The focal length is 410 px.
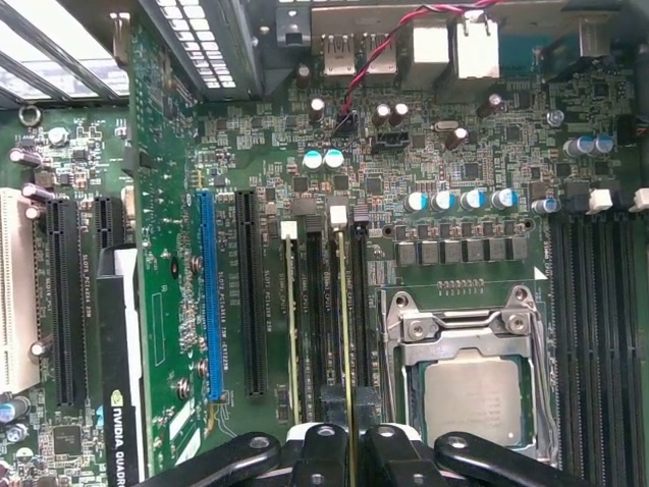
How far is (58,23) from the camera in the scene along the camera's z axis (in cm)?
12.1

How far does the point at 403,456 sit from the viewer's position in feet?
0.317

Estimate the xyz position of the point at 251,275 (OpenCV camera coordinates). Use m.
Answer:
(-0.033, 0.014, 0.179)

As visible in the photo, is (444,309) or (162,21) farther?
(444,309)

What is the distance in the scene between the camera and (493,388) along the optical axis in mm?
179

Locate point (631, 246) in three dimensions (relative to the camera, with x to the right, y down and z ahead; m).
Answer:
(0.144, 0.001, 0.188)

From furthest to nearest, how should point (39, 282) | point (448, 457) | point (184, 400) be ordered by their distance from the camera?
point (39, 282) → point (184, 400) → point (448, 457)

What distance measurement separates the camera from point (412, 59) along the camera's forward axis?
0.161 meters

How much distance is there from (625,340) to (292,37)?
20.2 centimetres

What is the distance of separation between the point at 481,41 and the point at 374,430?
0.486ft

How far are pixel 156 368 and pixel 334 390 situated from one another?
6.3 centimetres

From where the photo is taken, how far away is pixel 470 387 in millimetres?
179

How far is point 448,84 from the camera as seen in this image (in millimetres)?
170

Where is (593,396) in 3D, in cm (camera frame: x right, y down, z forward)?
(12.6, 7.2, 18.6)

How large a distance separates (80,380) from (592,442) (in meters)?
0.235

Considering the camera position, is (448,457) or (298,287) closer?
(448,457)

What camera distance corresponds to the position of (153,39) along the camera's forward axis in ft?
0.413

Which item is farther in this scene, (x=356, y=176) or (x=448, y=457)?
(x=356, y=176)

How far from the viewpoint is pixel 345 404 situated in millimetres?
138

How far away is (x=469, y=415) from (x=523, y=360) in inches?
1.38

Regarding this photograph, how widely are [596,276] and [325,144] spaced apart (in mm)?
141

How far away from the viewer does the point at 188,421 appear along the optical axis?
141mm

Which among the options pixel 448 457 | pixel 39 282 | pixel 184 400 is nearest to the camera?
pixel 448 457
